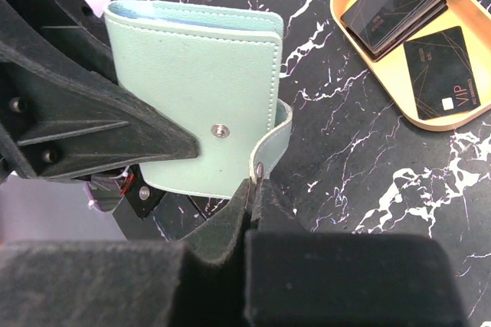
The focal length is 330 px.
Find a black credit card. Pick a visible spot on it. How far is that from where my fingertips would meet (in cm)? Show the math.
Where the fingertips would meet: at (255, 186), depth ≈ 14.9 cm
Black credit card: at (445, 89), depth ≈ 31.6 cm
Ahead = object depth − fingertip depth = 31.6 − 14.9 = 16.7 cm
Right of the fingertips ≈ 17.3 cm
Down from the fingertips ≈ -7.2 cm
Distance = √(ahead² + right² + down²) = √(16.7² + 17.3² + (-7.2)²) = 25.1 cm
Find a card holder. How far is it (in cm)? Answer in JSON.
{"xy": [197, 53], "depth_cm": 13.6}
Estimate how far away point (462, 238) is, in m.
0.299
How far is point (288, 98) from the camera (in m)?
0.401
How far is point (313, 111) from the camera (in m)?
0.383
